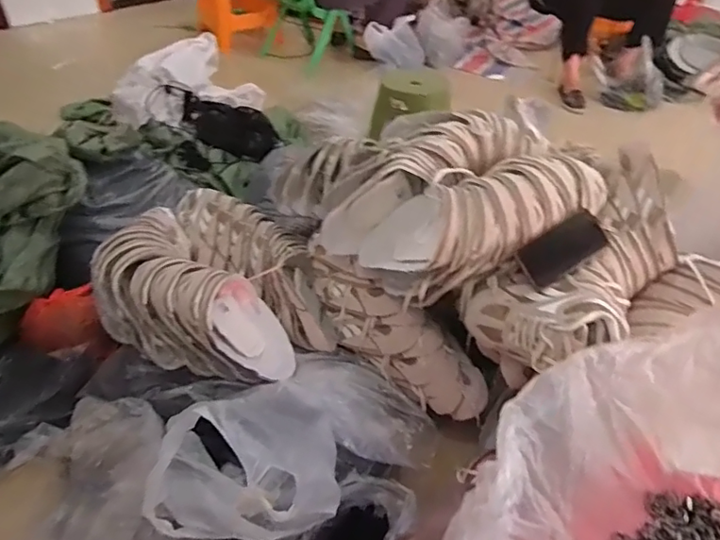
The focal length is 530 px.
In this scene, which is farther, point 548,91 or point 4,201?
point 548,91

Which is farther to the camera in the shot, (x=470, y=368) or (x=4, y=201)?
(x=4, y=201)

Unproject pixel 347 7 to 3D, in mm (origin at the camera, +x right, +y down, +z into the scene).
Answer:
(-60, -1290, 2626)

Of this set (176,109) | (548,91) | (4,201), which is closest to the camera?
(4,201)

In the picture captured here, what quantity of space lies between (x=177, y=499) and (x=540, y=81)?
2304 mm

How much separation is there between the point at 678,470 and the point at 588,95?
2206 mm

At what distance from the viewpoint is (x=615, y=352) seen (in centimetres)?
50.7

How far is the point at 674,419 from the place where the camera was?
1.705 feet

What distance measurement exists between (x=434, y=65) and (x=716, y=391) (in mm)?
2506

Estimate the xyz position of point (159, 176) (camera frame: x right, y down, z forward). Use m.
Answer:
(-0.573, -0.268, 1.525)

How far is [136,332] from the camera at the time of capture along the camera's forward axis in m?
0.98

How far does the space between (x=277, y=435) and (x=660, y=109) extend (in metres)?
2.26

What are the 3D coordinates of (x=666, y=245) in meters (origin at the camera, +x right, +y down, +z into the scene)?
(0.512, -0.040, 0.893)

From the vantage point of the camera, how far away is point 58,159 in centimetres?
131.8

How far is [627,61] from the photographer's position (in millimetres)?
2368

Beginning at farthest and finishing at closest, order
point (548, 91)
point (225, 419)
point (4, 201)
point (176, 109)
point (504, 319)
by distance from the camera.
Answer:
1. point (548, 91)
2. point (176, 109)
3. point (4, 201)
4. point (504, 319)
5. point (225, 419)

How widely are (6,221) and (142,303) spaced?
504mm

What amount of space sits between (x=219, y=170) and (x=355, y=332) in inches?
35.43

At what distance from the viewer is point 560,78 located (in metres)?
2.41

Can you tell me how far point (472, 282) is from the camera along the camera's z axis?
36.08 inches

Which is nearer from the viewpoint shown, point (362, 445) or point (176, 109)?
point (362, 445)

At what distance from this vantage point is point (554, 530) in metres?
0.43

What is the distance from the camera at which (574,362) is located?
49.8 cm
